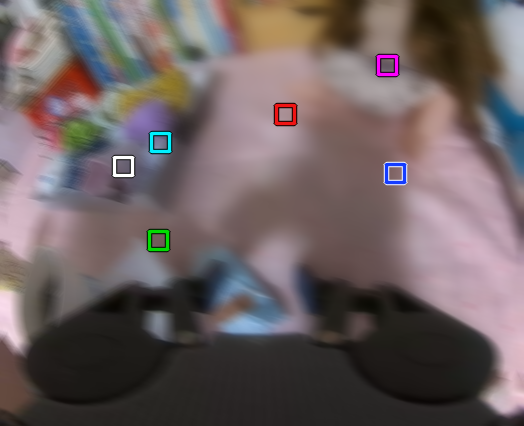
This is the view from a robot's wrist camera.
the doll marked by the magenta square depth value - 0.192 meters
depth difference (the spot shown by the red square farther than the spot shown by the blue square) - 0.069 meters
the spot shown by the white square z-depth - 0.226 meters
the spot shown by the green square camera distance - 0.211 meters
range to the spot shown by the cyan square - 0.220 meters
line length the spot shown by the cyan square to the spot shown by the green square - 0.095 meters
